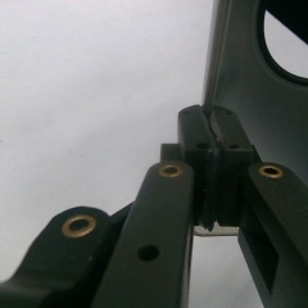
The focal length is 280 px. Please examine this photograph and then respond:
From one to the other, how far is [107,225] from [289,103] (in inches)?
3.84

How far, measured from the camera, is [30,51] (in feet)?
0.96

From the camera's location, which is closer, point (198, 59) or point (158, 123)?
point (158, 123)

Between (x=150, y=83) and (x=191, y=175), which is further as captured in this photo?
(x=150, y=83)

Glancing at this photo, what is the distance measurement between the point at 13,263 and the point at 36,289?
167 mm

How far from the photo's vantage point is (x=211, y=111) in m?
0.12

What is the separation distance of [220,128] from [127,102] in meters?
0.20

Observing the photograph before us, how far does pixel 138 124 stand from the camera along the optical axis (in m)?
0.27

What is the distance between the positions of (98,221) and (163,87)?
0.26 m

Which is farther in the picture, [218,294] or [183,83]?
[183,83]

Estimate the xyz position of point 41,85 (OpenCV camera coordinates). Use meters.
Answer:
(-0.104, -0.065, 0.275)

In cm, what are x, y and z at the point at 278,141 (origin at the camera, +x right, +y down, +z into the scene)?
(6.4, -0.6, 13.6)

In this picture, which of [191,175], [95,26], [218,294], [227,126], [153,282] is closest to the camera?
[153,282]

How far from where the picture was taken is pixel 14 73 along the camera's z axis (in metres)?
0.28

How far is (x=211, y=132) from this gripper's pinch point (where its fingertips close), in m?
0.01

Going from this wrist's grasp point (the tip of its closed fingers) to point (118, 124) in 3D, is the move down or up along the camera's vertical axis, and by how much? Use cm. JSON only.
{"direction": "up", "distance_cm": 2.3}

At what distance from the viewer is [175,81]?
0.32 meters

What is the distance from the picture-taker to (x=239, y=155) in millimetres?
84

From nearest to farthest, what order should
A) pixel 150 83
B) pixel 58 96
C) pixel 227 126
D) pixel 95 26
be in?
pixel 227 126 < pixel 58 96 < pixel 150 83 < pixel 95 26

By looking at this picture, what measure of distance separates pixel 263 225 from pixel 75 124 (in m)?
0.22

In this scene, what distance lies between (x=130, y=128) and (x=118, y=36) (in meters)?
0.14

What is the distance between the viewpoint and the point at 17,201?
8.38 inches

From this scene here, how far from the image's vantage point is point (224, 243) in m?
0.23

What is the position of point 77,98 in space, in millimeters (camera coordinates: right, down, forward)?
(-72, -53, 276)

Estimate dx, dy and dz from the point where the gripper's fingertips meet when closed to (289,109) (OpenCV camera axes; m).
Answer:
(0.045, -0.016, 0.015)

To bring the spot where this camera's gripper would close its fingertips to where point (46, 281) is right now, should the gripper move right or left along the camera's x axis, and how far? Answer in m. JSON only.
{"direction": "left", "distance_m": 0.036}

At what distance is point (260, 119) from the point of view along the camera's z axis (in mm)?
127
